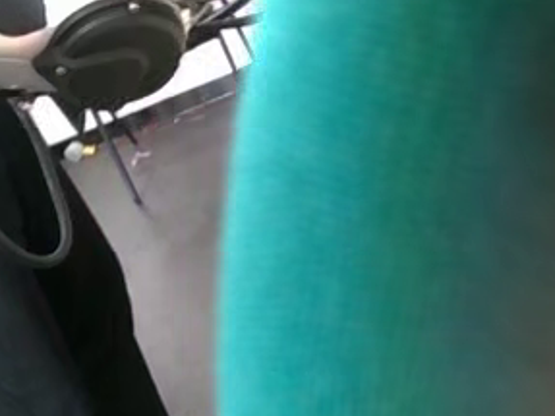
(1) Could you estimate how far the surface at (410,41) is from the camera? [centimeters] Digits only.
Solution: 5
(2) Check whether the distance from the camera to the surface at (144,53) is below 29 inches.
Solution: yes
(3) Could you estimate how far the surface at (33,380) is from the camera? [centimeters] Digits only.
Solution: 92
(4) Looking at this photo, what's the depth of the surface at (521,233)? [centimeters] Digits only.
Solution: 5
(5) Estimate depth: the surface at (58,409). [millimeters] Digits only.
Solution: 944
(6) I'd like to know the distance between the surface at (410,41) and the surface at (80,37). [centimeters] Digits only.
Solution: 30
